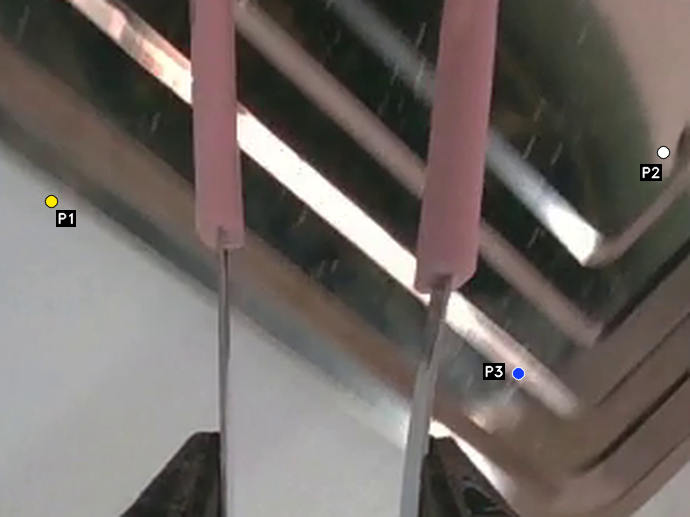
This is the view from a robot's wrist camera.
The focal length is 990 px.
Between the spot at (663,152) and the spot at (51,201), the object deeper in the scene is the spot at (663,152).
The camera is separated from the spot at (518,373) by 34.0 cm.
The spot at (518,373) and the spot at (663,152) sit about 8.7 cm from each other.
